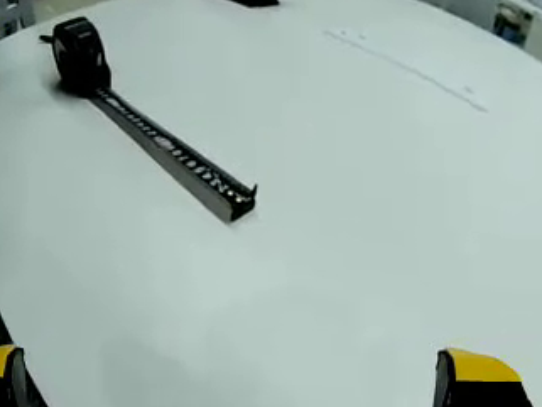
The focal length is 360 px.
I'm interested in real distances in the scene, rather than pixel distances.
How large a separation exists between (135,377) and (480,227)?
29.2cm

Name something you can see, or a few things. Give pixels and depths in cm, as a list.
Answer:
- case (76, 54): 32.4 cm

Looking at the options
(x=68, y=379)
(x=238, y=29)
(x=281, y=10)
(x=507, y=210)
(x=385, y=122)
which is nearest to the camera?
(x=68, y=379)

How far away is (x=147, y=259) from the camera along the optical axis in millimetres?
228

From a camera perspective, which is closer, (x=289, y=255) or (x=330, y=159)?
(x=289, y=255)

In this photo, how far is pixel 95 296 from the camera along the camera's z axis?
203 millimetres

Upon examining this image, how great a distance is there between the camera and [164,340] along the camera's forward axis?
0.633 feet

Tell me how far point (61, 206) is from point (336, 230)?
21.3 cm

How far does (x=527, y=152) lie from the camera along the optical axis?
37.6 centimetres

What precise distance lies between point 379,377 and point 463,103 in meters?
0.39

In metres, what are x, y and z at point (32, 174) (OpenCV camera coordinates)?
(-0.209, -0.022, 0.265)

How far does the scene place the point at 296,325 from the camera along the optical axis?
21.0cm

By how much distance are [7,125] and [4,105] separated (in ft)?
0.18

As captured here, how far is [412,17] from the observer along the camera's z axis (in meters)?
0.69

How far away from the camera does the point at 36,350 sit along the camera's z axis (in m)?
0.17

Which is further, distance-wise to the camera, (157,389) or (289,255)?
(289,255)

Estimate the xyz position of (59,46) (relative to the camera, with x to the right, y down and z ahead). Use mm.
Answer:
(-243, -182, 334)

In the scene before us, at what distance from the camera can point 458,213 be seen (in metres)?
0.29
